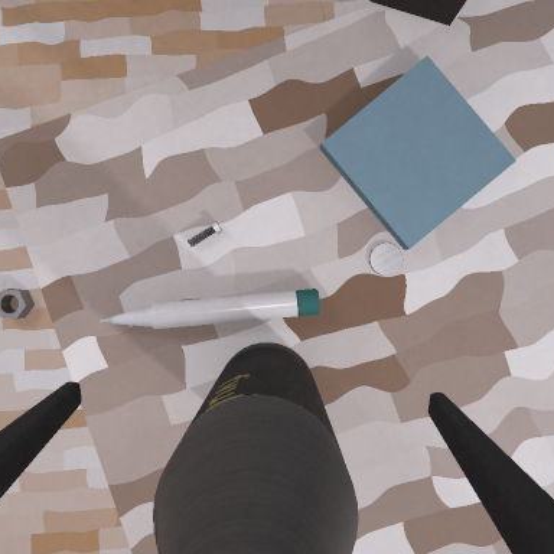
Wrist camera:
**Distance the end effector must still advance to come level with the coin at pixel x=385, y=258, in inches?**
about 4.9 in

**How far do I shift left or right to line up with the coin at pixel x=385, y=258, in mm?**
right 67 mm

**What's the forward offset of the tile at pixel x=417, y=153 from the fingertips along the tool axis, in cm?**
about 13.4 cm

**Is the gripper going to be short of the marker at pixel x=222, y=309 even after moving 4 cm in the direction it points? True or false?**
true

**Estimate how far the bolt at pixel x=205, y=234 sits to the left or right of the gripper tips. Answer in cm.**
left 3.5 cm

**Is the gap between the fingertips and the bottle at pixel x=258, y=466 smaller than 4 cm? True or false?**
true

